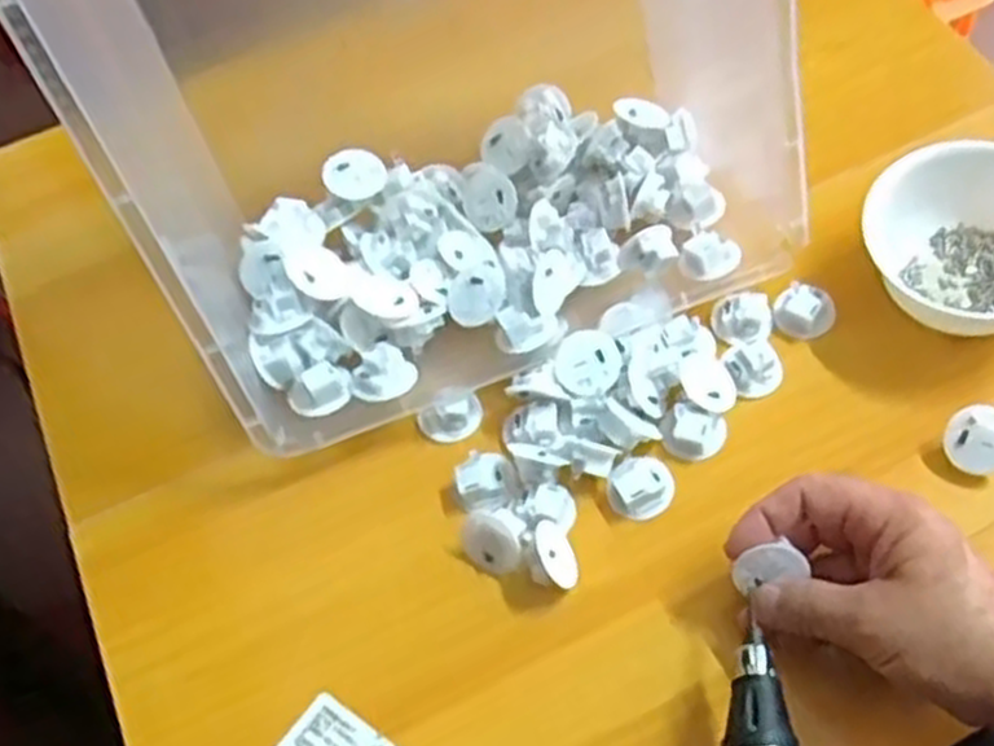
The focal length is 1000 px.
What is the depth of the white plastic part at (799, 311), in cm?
54.6
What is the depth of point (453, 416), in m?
0.521
